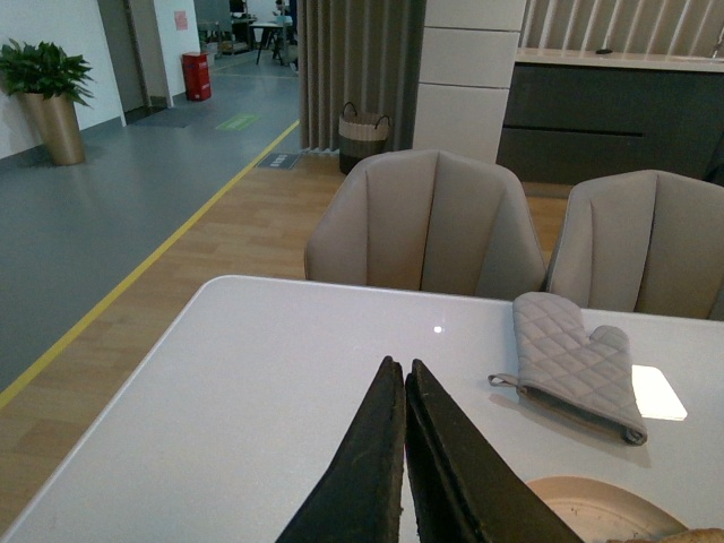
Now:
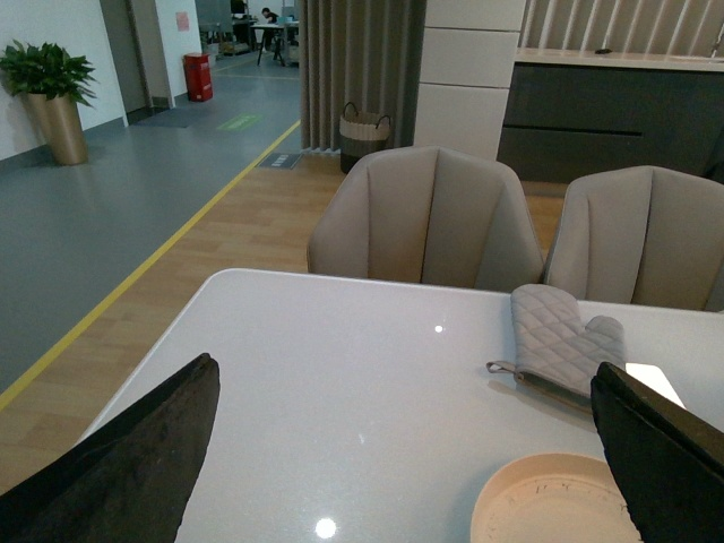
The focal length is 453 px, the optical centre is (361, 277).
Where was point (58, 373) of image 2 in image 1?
[52, 378]
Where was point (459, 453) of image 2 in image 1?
hidden
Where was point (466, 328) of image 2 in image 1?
[467, 338]
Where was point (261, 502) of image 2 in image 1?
[254, 526]
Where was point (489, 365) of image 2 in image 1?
[491, 378]
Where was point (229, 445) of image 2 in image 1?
[221, 463]
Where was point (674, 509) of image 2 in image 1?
on the gripper
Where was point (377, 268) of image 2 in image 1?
[375, 274]
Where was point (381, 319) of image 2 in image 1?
[380, 328]
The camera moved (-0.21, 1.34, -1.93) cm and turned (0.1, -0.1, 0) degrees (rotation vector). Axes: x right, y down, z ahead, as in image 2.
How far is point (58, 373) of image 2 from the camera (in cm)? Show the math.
Match in image 1: (52, 378)
Lens distortion: small
Corrected for the turn = (52, 378) rotated by (-0.1, 0.1, 0) degrees = (53, 379)
Disparity in y = 379 - 373 = 6 px, too small to triangulate
Depth by eye ≈ 152.4 cm
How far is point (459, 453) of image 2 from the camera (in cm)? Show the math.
Match in image 1: hidden, so can't triangulate
Depth by eye ≈ 49.6 cm
